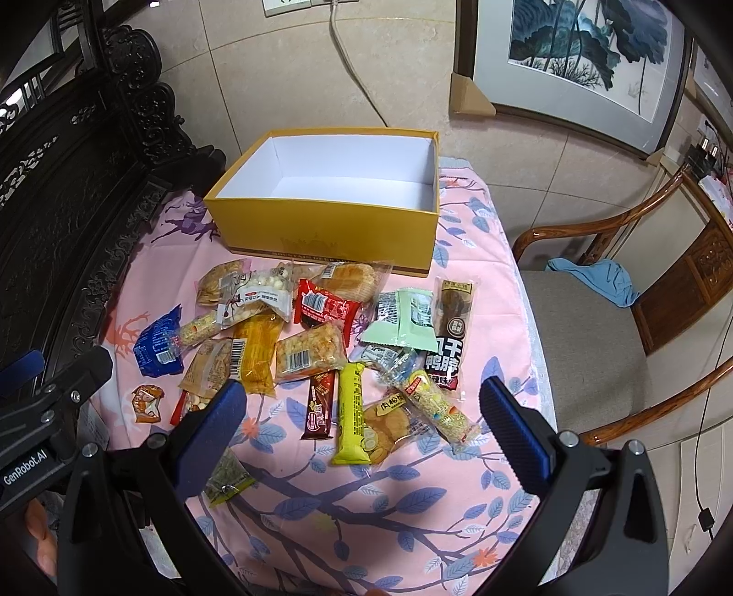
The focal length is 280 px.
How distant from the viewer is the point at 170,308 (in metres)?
0.384

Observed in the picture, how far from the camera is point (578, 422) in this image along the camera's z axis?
0.458 meters

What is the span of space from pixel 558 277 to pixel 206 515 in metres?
0.924

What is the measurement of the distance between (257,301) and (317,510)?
0.788 feet

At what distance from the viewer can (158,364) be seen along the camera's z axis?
31.1 centimetres

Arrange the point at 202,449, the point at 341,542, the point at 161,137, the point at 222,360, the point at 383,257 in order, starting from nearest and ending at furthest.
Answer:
1. the point at 202,449
2. the point at 341,542
3. the point at 222,360
4. the point at 383,257
5. the point at 161,137

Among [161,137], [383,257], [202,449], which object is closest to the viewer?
[202,449]

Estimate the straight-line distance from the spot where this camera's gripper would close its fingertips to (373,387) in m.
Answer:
0.190

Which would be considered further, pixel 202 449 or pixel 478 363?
pixel 478 363

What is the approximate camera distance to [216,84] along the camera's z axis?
1.282 feet

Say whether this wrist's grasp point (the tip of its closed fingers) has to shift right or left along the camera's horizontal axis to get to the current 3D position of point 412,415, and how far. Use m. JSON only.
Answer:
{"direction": "right", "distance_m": 0.051}

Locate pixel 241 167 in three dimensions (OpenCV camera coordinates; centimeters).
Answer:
(-20.5, -22.2, 40.4)

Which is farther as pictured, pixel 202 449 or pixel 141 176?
pixel 141 176

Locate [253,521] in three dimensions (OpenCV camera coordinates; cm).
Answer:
(-12.2, 24.6, 22.3)

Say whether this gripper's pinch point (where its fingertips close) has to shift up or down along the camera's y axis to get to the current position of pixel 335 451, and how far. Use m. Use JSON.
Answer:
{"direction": "down", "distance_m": 0.126}

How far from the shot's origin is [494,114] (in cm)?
41.7

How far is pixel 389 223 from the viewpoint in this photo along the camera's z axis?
31.0 cm

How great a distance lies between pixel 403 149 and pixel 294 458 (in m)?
0.489

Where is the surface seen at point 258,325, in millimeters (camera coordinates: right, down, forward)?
(-126, 31, 324)

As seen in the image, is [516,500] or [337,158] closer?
[516,500]

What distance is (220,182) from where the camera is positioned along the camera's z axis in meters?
0.363

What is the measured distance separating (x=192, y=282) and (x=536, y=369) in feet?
1.735

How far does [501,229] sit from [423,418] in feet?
1.102

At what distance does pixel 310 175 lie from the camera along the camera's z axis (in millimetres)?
532

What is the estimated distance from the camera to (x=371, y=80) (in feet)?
1.379

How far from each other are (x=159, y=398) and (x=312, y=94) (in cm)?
59.0

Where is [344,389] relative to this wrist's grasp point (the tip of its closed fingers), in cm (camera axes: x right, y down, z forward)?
(-2.1, 5.7, 15.6)
